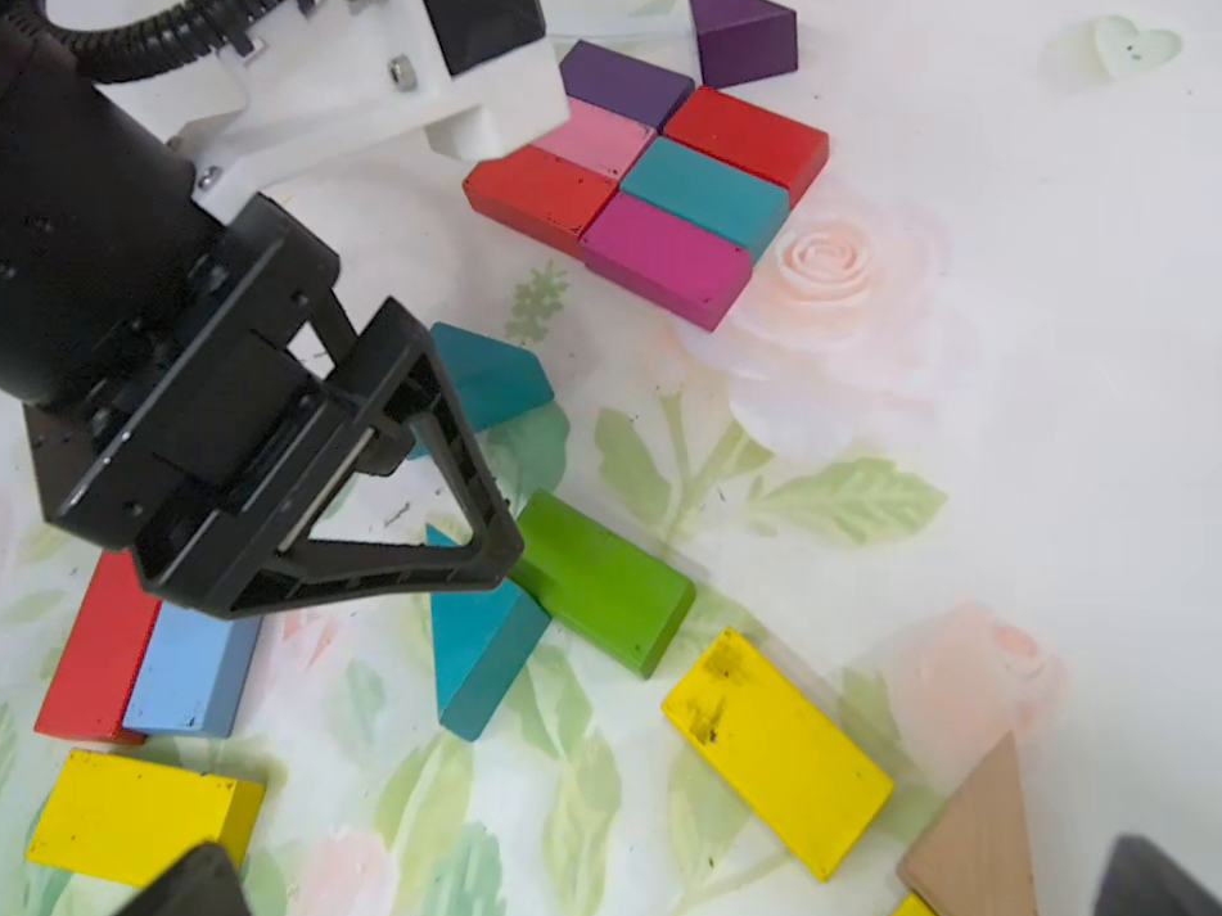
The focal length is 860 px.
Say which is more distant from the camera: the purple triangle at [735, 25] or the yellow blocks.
That's the purple triangle.
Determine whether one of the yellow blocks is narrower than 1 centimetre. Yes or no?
No
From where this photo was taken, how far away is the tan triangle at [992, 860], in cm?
20.2 centimetres or so.
